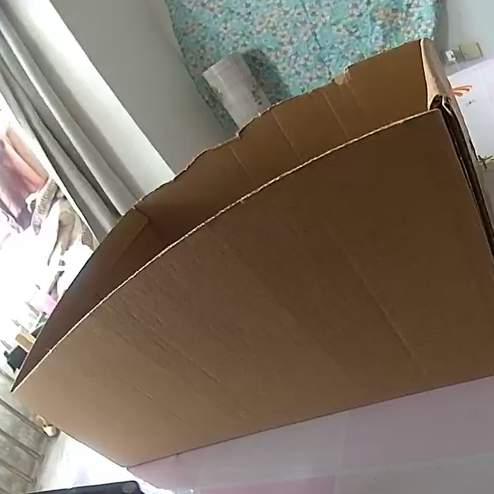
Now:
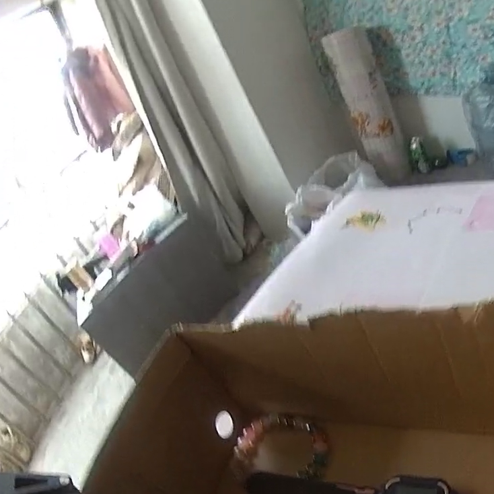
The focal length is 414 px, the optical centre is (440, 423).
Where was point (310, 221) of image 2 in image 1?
hidden
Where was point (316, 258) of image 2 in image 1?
hidden
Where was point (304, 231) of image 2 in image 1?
hidden
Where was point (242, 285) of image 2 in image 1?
hidden
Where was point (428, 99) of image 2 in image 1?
hidden
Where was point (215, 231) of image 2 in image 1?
hidden
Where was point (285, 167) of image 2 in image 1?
hidden
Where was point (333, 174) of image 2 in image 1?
hidden
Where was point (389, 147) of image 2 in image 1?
hidden
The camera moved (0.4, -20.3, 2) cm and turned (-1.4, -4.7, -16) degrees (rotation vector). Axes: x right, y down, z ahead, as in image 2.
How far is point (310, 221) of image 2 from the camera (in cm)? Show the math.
Match in image 1: hidden, so can't triangulate
Depth by eye ≈ 137.9 cm
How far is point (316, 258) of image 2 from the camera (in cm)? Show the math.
Match in image 1: hidden, so can't triangulate
Depth by eye ≈ 46.4 cm
